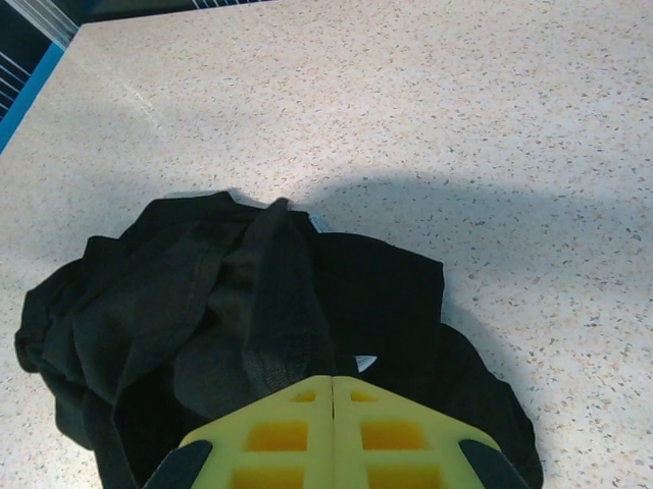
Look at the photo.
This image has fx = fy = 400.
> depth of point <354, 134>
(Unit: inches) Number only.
15.2
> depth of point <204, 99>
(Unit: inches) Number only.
19.2
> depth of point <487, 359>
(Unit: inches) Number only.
10.7
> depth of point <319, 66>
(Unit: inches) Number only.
17.3
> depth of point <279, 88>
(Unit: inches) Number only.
17.7
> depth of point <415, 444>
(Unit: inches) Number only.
2.7
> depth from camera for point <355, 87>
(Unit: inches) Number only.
16.1
